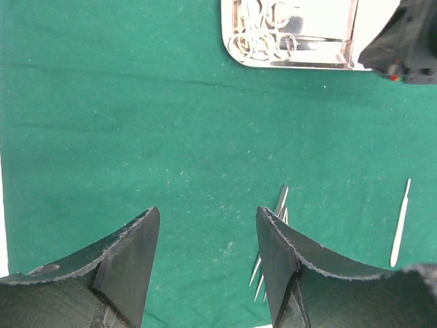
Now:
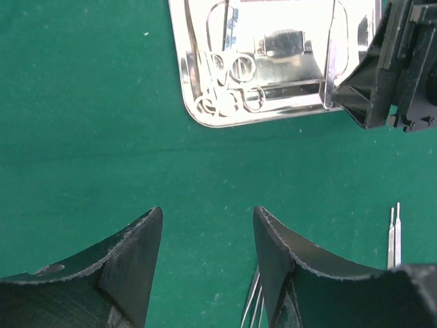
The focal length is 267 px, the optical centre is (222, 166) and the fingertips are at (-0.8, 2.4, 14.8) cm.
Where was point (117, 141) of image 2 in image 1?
[152, 65]
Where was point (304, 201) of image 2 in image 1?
[322, 157]
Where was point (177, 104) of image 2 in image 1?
[214, 38]
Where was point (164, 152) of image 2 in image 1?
[197, 83]
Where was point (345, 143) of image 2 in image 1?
[363, 106]
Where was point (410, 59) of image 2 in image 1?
out of view
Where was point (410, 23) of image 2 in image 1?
out of view
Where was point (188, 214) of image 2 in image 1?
[211, 152]
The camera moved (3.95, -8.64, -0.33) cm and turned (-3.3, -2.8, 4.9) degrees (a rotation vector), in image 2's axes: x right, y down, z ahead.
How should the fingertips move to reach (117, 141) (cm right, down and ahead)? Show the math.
Match in image 1: (152, 65)
Lens distortion: small
Without the rotation = (152, 65) rotated by (3.3, 2.8, -4.9) degrees = (155, 54)
Parallax in y = 54 - 141 = -87 px
Pixels from centre = 54 - 166 = -112 px
Depth = (focal length × move down - pixels from centre × move ahead) / parallax = (267 × (-8.64) - (-112) × (-0.33)) / (-87) = (-2306.88 - 36.96) / (-87) = -2343.84 / (-87) = 26.9 cm
Right of the camera ≈ -10.8 cm
Down from the camera ≈ -2.5 cm
Offset = (right, down, depth) - fingertips = (-10.8, -2.5, 26.9) - (-0.8, 2.4, 14.8) = (-10.0, -4.9, 12.1) cm
Would the fingertips close on that exact spot? no
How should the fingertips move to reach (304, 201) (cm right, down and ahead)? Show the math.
Match in image 1: (322, 157)
Lens distortion: small
Without the rotation = (322, 157) rotated by (3.3, 2.8, -4.9) degrees = (336, 132)
Parallax in y = 132 - 201 = -69 px
Pixels from centre = 132 - 166 = -34 px
Depth = (focal length × move down - pixels from centre × move ahead) / parallax = (267 × (-8.64) - (-34) × (-0.33)) / (-69) = (-2306.88 - 11.22) / (-69) = -2318.1 / (-69) = 33.6 cm
Right of the camera = (x - centre x) × depth / focal length = (304 - 222) × 33.6 / 267 = 10.3 cm
Down from the camera = (y - centre y) × depth / focal length = (201 - 166) × 33.6 / 267 = 4.4 cm
Offset = (right, down, depth) - fingertips = (10.3, 4.4, 33.6) - (-0.8, 2.4, 14.8) = (11.1, 2.0, 18.8) cm
Would the fingertips close on that exact spot? no
